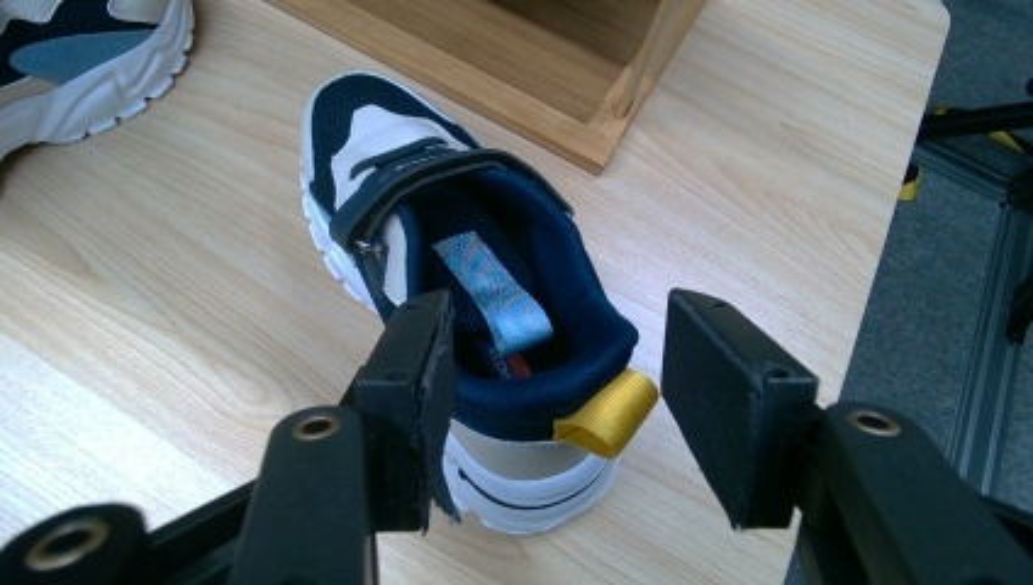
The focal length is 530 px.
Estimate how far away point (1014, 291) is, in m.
1.04
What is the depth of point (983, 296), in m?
1.04
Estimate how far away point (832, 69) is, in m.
0.35
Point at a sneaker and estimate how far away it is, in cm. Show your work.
Location: (434, 215)
Endpoints: (360, 73), (593, 504)
Size in the image = √((593 - 360)² + (504 - 73)²) = 490 px
Physical size ≈ 21.5 cm
Distance = focal length × physical size / size in the image = 530 × 21.5 / 490 = 23.3 cm
